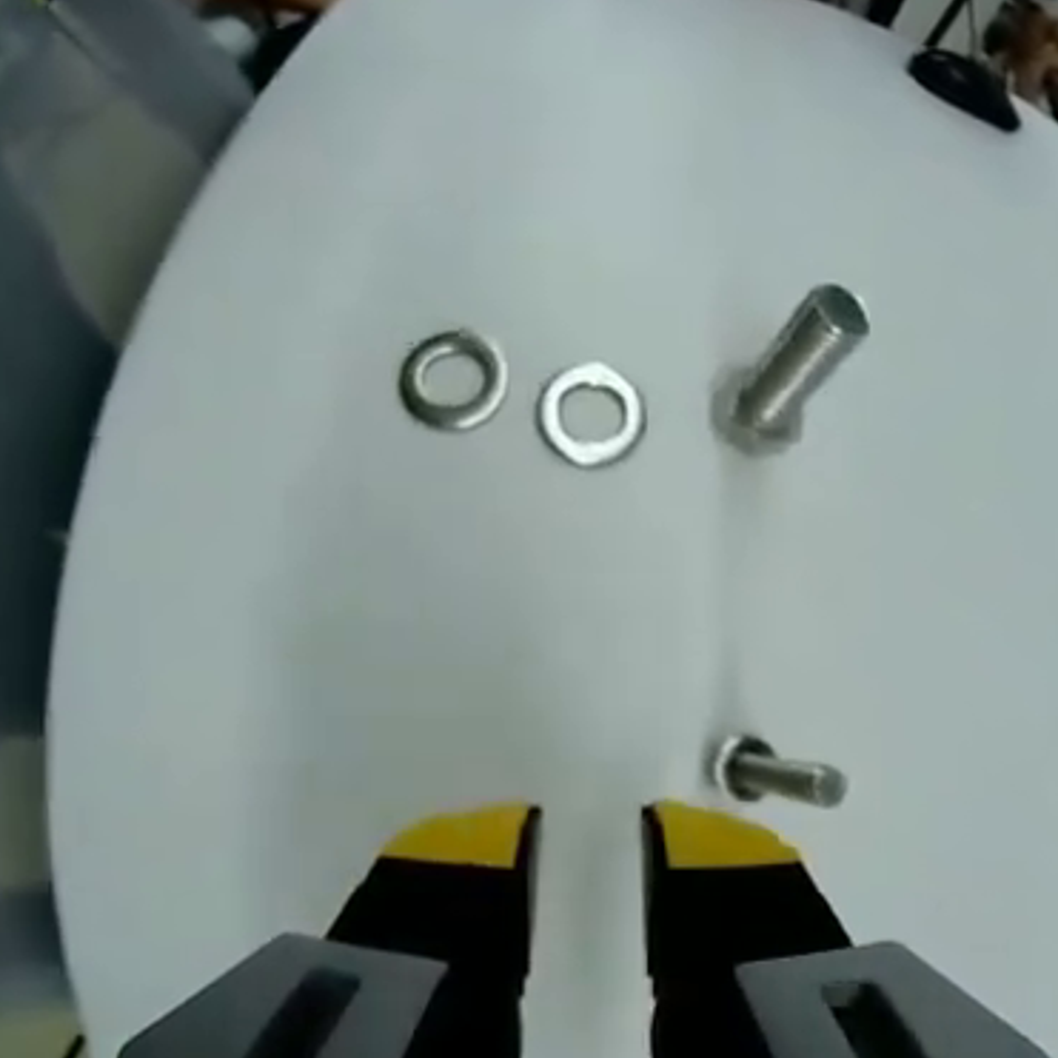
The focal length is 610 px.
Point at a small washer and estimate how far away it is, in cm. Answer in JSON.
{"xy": [586, 377], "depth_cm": 19.4}
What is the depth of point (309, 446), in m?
0.18
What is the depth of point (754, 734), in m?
0.17
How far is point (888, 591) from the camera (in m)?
0.19
